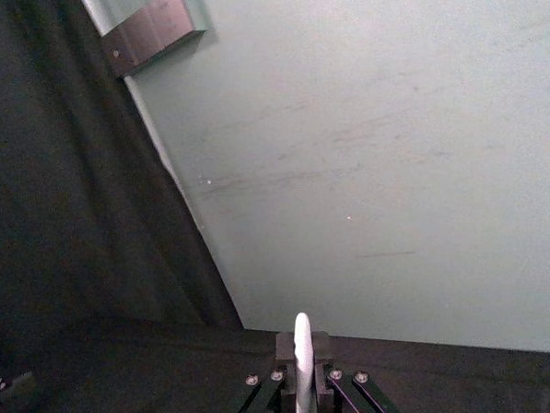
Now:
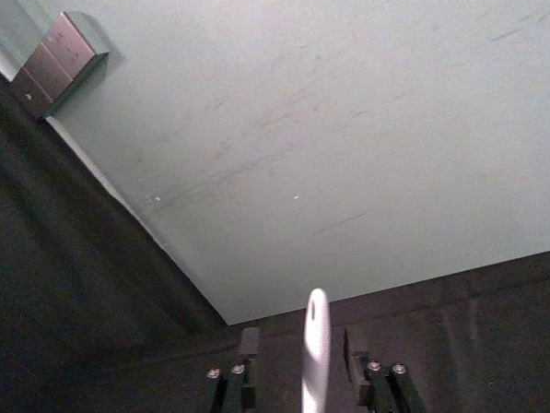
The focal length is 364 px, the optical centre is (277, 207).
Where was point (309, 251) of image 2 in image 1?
[344, 273]
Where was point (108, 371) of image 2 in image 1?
[126, 339]
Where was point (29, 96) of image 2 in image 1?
[116, 53]
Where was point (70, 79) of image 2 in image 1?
[161, 47]
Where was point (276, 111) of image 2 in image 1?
[356, 129]
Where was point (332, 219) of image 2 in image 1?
[378, 249]
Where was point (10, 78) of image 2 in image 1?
[104, 33]
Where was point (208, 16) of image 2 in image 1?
[316, 20]
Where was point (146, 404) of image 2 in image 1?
[165, 387]
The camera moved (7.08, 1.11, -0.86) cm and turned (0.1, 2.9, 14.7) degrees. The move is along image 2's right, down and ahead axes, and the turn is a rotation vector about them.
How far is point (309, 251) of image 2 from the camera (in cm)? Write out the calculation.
In image 1: (344, 273)
Lens distortion: small
Without the rotation = (344, 273) rotated by (-0.1, -2.9, -14.7) degrees = (340, 256)
Disparity in x = 340 − 309 = 31 px
Pixels from centre = 340 − 277 = 63 px
Depth = (focal length × move right − pixels from centre × move ahead) / disparity = (364 × 7.08 − 63 × (-0.86)) / 31 = (2577.12 − (-54.18)) / 31 = 2631.3 / 31 = 84.9 cm
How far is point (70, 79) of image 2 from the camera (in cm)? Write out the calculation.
In image 1: (161, 47)
Lens distortion: small
Without the rotation = (161, 47) rotated by (-0.1, -2.9, -14.7) degrees = (103, 82)
Disparity in x = 103 − 70 = 33 px
Pixels from centre = 103 − 277 = -174 px
Depth = (focal length × move right − pixels from centre × move ahead) / disparity = (364 × 7.08 − (-174) × (-0.86)) / 33 = (2577.12 − 149.64) / 33 = 2427.48 / 33 = 73.6 cm
